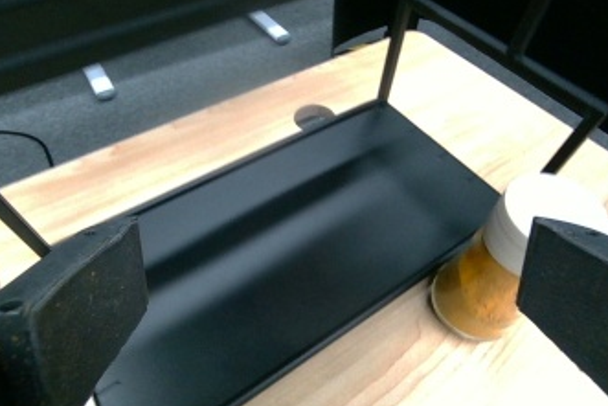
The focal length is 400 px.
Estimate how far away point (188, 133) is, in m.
0.433
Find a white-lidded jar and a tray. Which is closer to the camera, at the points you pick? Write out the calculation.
White-lidded jar: at (496, 265), depth ≈ 24.1 cm
Tray: at (296, 237), depth ≈ 34.6 cm
Compare the depths: 24.1 < 34.6
Closer to the camera: white-lidded jar
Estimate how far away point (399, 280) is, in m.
0.325
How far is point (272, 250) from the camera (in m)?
0.338
